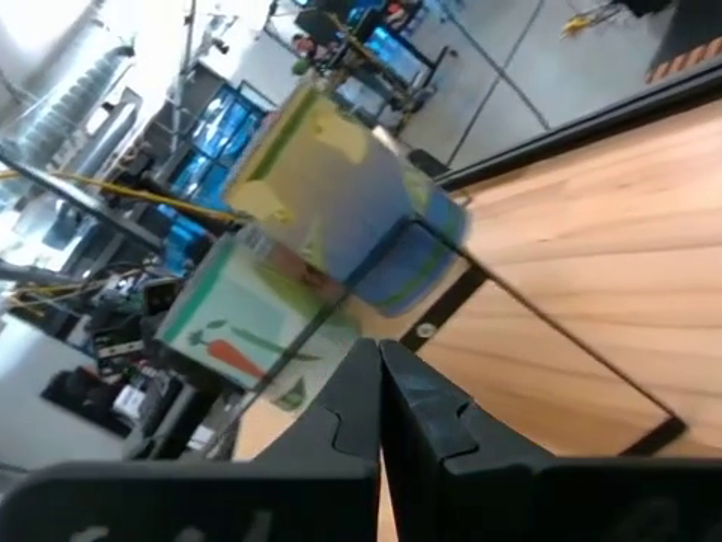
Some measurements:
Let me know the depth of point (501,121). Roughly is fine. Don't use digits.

Two hundred seventy-four centimetres.

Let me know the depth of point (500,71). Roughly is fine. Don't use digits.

Three hundred eighteen centimetres.

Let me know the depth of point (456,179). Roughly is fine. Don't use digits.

Sixty-four centimetres.

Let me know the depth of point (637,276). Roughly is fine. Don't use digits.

Thirty-three centimetres.

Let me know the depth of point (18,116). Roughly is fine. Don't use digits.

Three hundred forty-three centimetres.

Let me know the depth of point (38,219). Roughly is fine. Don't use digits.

Four hundred nine centimetres.

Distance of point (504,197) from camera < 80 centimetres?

Yes.

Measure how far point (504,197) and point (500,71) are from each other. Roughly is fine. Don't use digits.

Two hundred ninety-eight centimetres.

